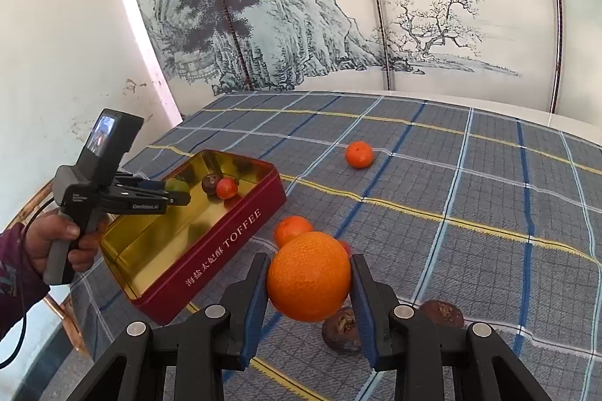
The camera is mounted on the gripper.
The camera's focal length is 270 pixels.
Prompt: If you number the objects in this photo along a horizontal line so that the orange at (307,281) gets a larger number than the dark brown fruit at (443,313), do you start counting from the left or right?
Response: Right.

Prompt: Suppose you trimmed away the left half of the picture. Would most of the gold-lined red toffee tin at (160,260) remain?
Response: No.

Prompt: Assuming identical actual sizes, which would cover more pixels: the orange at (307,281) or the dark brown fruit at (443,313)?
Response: The orange.

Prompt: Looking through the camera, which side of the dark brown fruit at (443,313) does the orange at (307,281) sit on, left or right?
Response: Left.

